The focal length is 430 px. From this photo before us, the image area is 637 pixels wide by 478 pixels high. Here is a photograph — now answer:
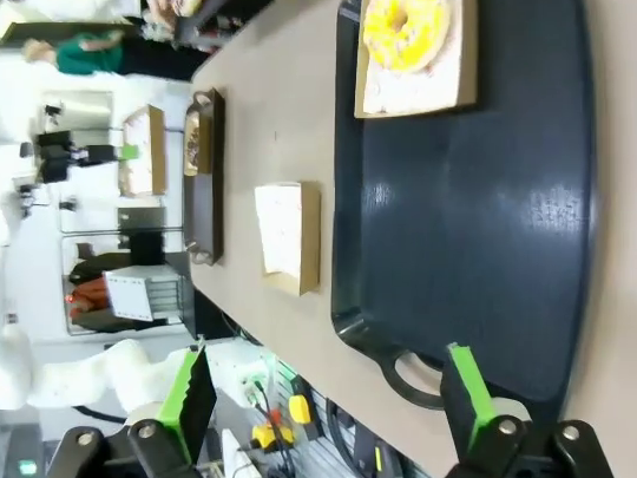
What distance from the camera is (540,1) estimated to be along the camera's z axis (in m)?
0.25

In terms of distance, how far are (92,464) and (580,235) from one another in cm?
28.6

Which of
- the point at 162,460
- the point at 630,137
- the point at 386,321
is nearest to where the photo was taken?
the point at 162,460

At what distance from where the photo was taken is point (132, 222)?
393.8cm

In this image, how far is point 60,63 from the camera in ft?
7.31

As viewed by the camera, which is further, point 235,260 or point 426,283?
point 235,260

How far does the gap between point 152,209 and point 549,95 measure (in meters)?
4.17

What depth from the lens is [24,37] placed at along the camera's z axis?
11.180ft

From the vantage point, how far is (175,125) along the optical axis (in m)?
4.02

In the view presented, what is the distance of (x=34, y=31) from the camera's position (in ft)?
11.31

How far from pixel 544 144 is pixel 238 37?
0.71 m

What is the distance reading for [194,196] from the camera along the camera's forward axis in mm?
1081

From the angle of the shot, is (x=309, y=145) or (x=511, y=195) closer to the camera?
(x=511, y=195)

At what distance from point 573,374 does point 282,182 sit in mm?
447

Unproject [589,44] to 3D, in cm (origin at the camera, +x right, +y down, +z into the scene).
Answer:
(17.4, -12.5, 21.7)

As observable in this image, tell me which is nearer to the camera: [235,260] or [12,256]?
[235,260]

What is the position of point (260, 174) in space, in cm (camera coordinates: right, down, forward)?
(-9.8, -10.9, 70.7)

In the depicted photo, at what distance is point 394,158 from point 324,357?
280 mm

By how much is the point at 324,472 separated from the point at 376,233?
2.190 ft

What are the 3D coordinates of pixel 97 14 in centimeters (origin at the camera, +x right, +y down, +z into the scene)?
(-115.8, -117.5, 182.0)

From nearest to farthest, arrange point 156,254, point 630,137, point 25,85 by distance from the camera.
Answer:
point 630,137 → point 156,254 → point 25,85

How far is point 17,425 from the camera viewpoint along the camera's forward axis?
3520 mm

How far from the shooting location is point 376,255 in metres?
0.44
